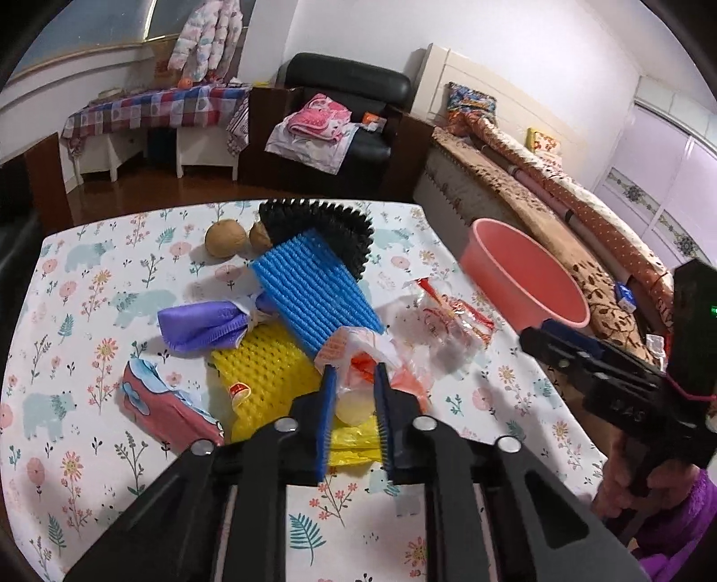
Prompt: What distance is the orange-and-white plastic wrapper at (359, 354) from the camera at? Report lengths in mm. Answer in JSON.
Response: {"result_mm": 134}

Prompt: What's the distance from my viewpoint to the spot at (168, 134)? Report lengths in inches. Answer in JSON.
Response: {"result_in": 51.7}

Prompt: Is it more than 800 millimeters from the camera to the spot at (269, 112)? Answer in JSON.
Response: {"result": true}

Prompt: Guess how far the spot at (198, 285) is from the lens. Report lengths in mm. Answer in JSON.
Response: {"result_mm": 205}

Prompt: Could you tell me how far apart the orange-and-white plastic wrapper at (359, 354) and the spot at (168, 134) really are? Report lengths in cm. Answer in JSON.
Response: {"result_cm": 212.2}

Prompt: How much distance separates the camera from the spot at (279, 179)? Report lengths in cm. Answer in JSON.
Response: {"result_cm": 127.7}

